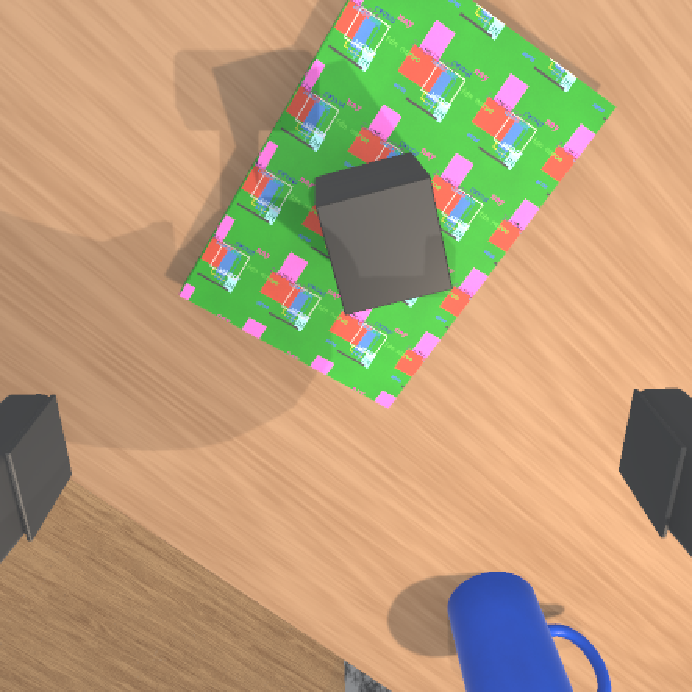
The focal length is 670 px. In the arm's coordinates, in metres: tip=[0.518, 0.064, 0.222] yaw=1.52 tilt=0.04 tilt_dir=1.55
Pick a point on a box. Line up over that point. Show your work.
Box: pixel (381, 233)
Going straight down, the gripper lands at: (322, 157)
Error right in the picture ≈ 0.029 m
Error up in the picture ≈ -0.027 m
Picture right, in the arm's axes = (cos(yaw), sin(yaw)) = (cos(1.52), sin(1.52)) = (0.051, 0.999)
Picture up, in the arm's axes = (-sin(yaw), cos(yaw)) = (-0.999, 0.051)
Move = error right * picture right + error up * picture up = 0.029 * (0.051, 0.999) + (-0.027) * (-0.999, 0.051) = (0.028, 0.028) m
Goal = tip + move = (0.518, 0.064) + (0.028, 0.028) = (0.546, 0.092) m
Distance to move = sqrt(0.028^2 + 0.028^2) = 0.040 m
Lined up already (within 0.02 m)? 0.040 >= 0.02, so no
